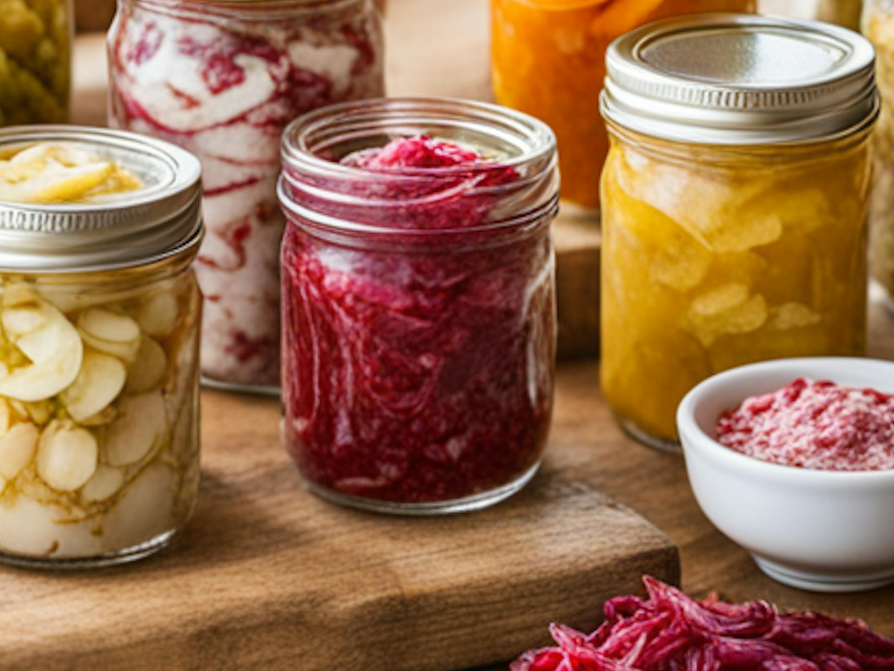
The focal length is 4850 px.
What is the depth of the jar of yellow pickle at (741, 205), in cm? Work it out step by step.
Opposite edges: (673, 18), (673, 449)
Real span ≈ 11.9 cm
Span in the image = 449 − 18 = 431 px
Distance from the camera = focal length × real span ÷ span in the image = 4850 × 11.9 ÷ 431 = 133.9 cm
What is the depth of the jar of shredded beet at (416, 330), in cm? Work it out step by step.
Opposite edges: (416, 101), (416, 513)
Real span ≈ 11.1 cm
Span in the image = 513 − 101 = 412 px
Distance from the camera = focal length × real span ÷ span in the image = 4850 × 11.1 ÷ 412 = 130.7 cm
